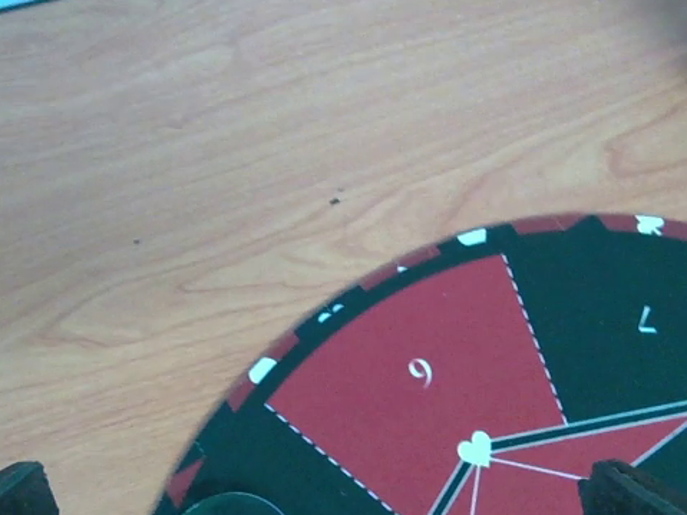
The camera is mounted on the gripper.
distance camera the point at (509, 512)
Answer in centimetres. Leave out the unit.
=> 24.8
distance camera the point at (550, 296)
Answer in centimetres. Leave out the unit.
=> 28.8
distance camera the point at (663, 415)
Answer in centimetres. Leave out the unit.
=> 27.1
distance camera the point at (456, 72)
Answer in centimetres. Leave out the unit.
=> 33.6
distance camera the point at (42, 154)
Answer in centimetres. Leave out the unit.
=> 29.5
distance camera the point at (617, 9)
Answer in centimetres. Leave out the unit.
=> 36.4
